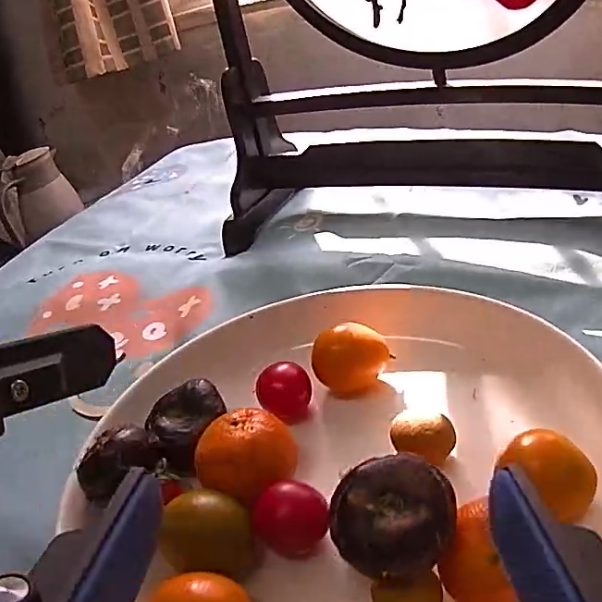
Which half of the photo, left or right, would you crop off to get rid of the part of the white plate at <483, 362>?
right
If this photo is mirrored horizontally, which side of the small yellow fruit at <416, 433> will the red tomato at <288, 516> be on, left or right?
right
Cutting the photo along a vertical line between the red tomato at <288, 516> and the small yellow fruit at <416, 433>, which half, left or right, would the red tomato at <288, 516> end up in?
left
